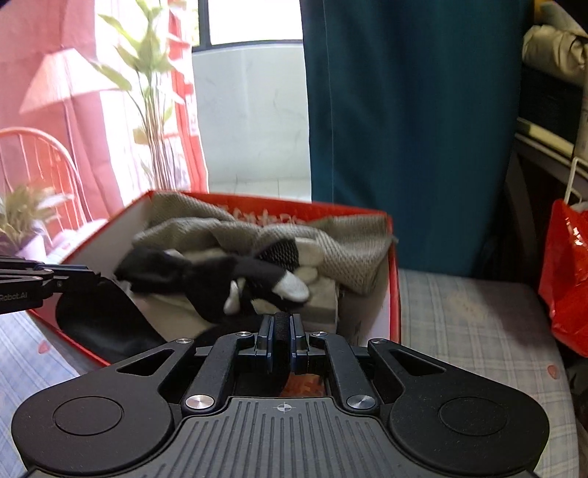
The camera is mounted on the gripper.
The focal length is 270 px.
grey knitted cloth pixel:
column 349, row 243
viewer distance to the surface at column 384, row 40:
23 centimetres
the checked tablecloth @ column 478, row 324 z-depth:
29 centimetres
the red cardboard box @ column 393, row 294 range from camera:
18 centimetres
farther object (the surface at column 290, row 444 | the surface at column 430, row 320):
the surface at column 430, row 320
